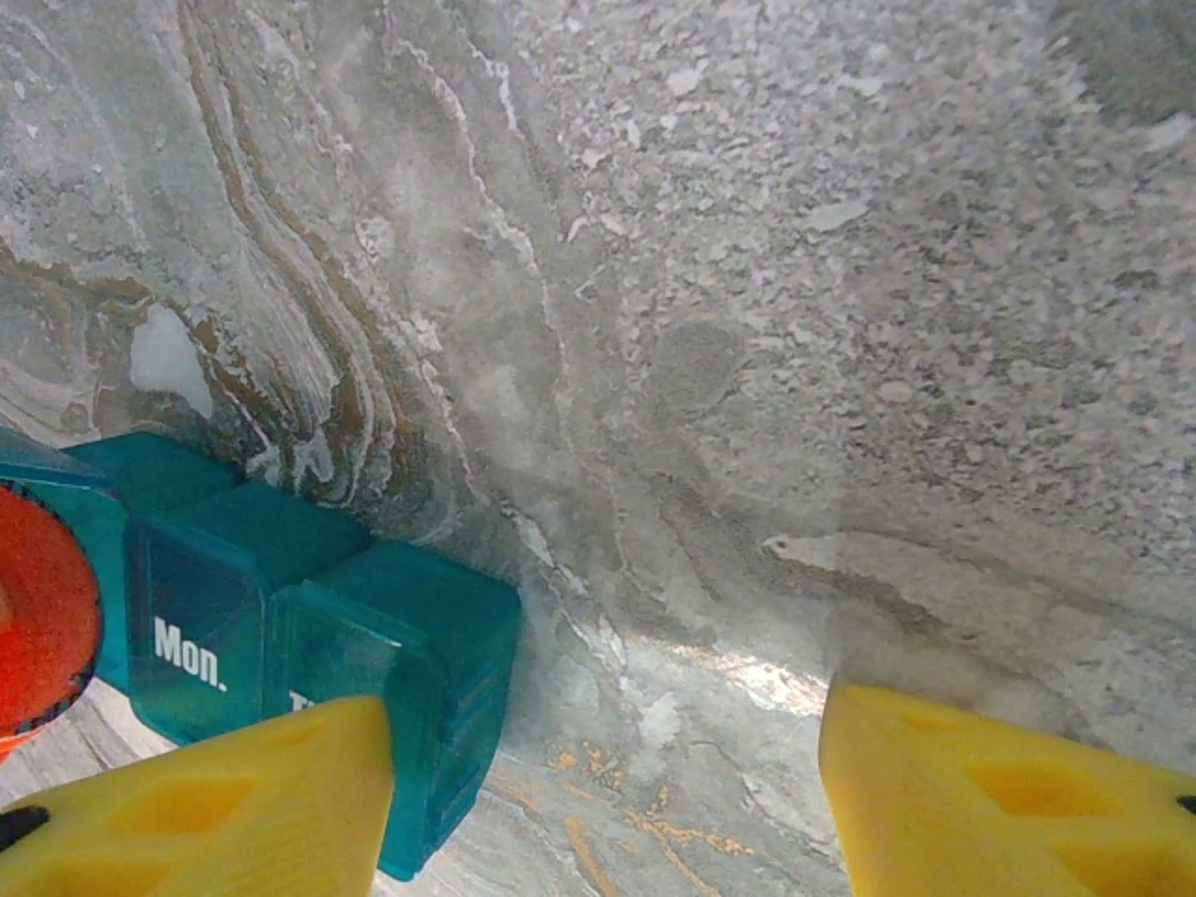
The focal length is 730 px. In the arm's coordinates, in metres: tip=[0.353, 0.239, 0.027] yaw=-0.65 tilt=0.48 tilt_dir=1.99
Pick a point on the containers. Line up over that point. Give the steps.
Containers: at (318, 617)
Going straight down, the gripper lands at: (644, 679)
Offset right in the image ≈ -0.034 m
Offset up in the image ≈ 0.014 m
Image right, in the arm's axes = (cos(yaw), sin(yaw)) = (cos(-0.65), sin(-0.65)) = (0.796, -0.605)
Image up, in the arm's axes = (-sin(yaw), cos(yaw)) = (0.605, 0.796)
Move = offset right × image right + offset up × image up = -0.034 × (0.796, -0.605) + 0.014 × (0.605, 0.796) = (-0.019, 0.032) m
New position = tip + move = (0.353, 0.239) + (-0.019, 0.032) = (0.334, 0.271) m
Distance to move = √((-0.019)² + 0.032²) = 0.037 m
Already lined up (within 0.02 m)? 0.037 ≥ 0.02, so no
